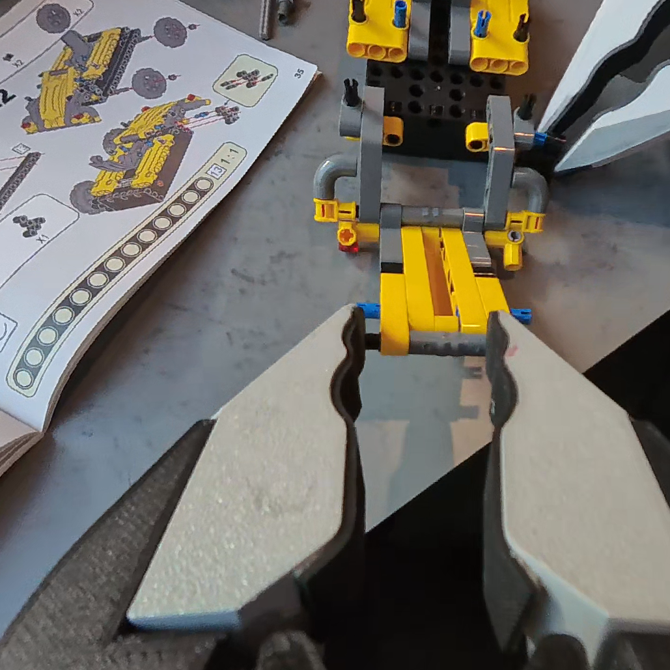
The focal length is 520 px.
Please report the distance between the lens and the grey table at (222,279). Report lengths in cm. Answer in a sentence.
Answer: From where the picture was taken, the grey table at (222,279) is about 21.5 centimetres away.
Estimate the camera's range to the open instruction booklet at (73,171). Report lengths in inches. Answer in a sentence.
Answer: The open instruction booklet at (73,171) sits 8.9 inches from the camera.
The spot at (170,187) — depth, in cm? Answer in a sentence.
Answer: The range from the camera to the spot at (170,187) is 22.4 centimetres.
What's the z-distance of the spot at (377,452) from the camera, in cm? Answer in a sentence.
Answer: Relative to the camera, the spot at (377,452) sits at a depth of 18.7 centimetres.
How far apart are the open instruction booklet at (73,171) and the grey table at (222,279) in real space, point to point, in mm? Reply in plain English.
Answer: Straight-line distance, the open instruction booklet at (73,171) to the grey table at (222,279): 69 millimetres.
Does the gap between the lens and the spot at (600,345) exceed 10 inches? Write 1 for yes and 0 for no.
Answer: 0
